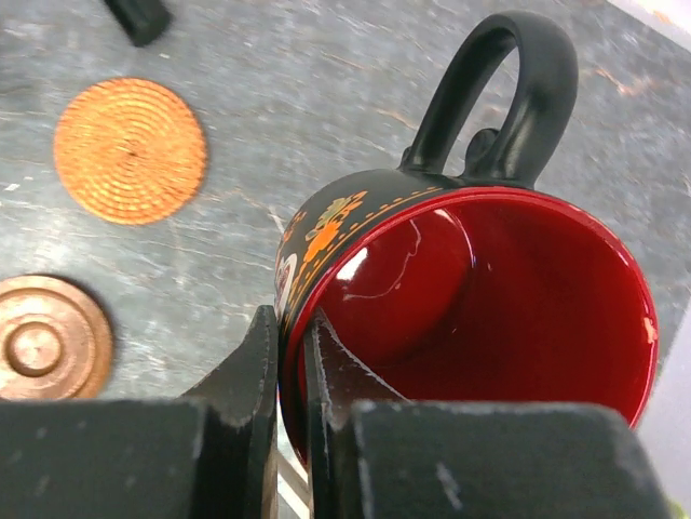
Question: How wide must the gripper open to fit around the woven tan coaster near (131, 150)?
A. 109 millimeters B. 161 millimeters
Answer: A

Question: How far would I have to move to get from the brown grooved coaster near (32, 337) to the red-inside cup near (491, 293) in a straight line?
A. 314 millimeters B. 649 millimeters
Answer: A

